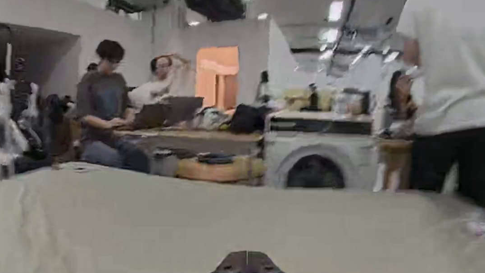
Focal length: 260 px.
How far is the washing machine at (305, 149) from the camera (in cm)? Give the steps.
Actual size ≈ 63.1 cm
Opposite edges: (264, 148), (378, 152)
Size in the image = √((378 - 264)² + (152 - 148)²) = 114 px
Distance = focal length × actual size / size in the image = 260 × 63.1 / 114 = 143.9 cm
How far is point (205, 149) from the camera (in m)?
1.569
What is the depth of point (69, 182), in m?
0.940
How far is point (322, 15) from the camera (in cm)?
743.0
